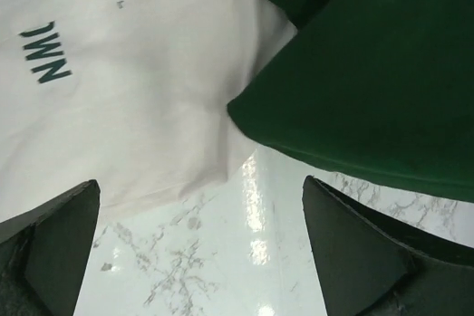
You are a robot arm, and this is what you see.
[request] How far to the left or right of where the gripper is pointing is the white t-shirt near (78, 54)? A rough figure will do.
[reply] Left 10 centimeters.
[request] Please estimate how far the white t-shirt lies ahead of the gripper tips along its pointing axis. A rough figure will do.
[reply] 17 centimeters.
